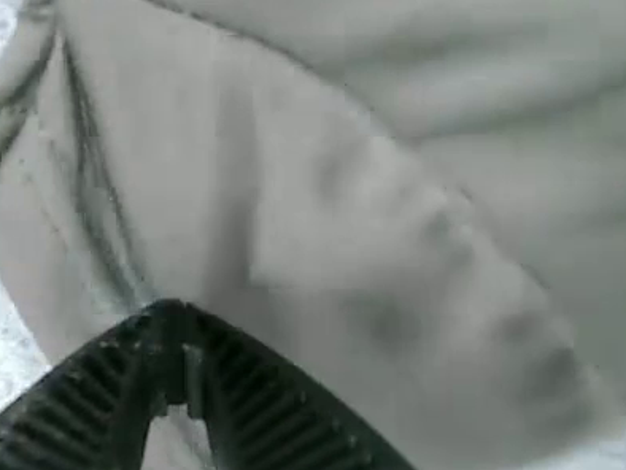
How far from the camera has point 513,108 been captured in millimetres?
129

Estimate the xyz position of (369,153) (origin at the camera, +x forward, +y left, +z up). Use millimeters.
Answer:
(125, -10, 14)

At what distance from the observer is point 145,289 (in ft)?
0.427

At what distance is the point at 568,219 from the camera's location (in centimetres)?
13.7

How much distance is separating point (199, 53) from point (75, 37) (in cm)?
2.0

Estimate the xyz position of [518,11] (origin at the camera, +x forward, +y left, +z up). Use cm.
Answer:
(12.3, -3.4, 3.7)

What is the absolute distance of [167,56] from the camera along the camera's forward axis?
0.116 m

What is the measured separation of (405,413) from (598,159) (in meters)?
0.058

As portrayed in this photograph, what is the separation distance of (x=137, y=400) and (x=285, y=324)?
0.037m

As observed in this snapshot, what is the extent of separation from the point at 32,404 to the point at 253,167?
5.2cm

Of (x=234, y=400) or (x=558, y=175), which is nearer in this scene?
(x=234, y=400)

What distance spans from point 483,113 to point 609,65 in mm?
22

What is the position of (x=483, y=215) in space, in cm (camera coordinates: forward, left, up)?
(13.3, -3.0, 0.4)

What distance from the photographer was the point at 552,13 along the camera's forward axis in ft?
0.407

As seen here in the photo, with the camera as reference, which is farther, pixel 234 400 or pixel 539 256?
pixel 539 256

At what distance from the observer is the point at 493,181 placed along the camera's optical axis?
5.18 inches

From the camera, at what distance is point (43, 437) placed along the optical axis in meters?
0.092

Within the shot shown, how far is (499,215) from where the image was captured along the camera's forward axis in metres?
0.133

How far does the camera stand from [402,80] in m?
0.124

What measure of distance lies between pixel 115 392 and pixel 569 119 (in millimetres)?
90
